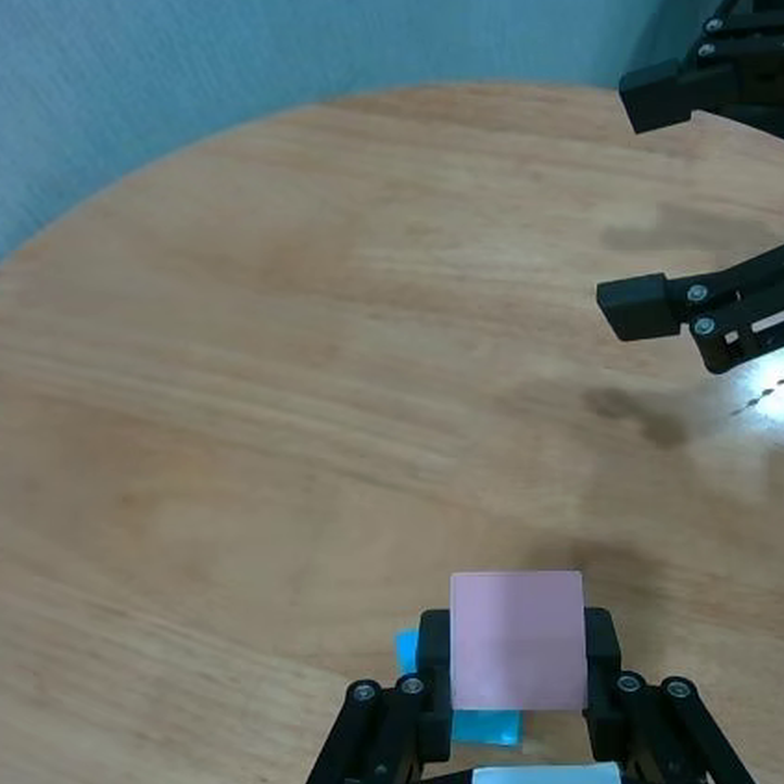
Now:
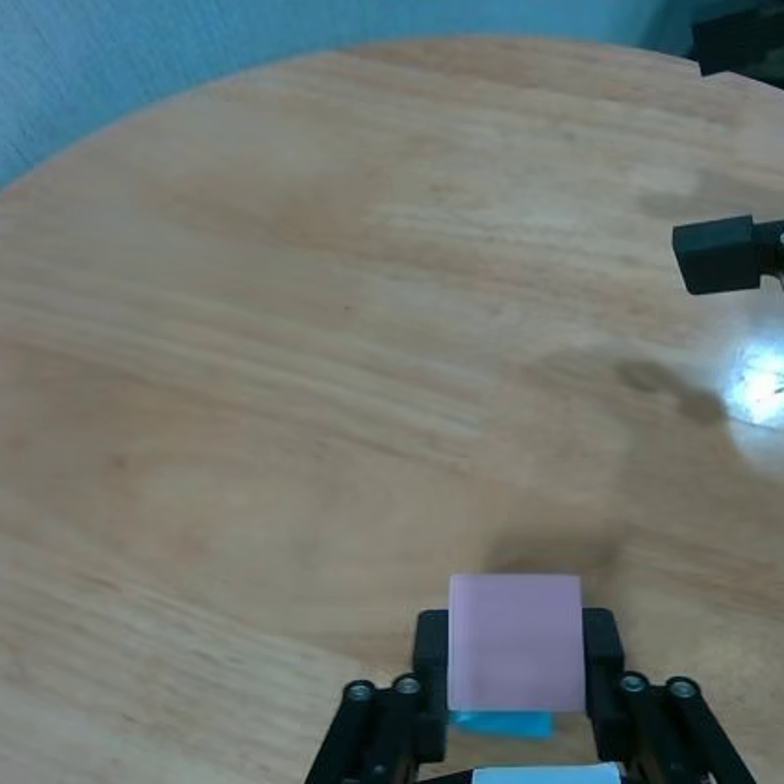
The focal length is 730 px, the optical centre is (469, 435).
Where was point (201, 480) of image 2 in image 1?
[201, 515]
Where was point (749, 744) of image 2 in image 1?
hidden
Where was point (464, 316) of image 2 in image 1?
[440, 351]
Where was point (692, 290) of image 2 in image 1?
[621, 337]
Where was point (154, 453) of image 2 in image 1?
[159, 490]
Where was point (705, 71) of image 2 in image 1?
[638, 129]
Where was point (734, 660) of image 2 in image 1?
[695, 668]
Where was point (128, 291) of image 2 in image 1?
[132, 340]
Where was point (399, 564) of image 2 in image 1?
[383, 587]
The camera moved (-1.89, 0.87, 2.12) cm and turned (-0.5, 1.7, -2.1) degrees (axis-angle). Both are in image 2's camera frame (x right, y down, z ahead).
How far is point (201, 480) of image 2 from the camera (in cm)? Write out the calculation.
Same point in image 1: (201, 515)
Lens distortion: small
Without the rotation = (201, 515) rotated by (0.5, -1.7, 2.1) degrees = (174, 499)
Disparity in x = 174 - 201 = -27 px
Pixels from centre = 174 - 469 = -295 px
Depth = (focal length × move right - pixels from centre × move ahead) / disparity = (730 × (-1.89) - (-295) × 2.12) / (-27) = (-1379.7 - (-625.4)) / (-27) = -754.3 / (-27) = 27.9 cm
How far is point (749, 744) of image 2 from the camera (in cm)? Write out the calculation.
Same point in image 1: hidden, so can't triangulate
Estimated depth ≈ 23.6 cm
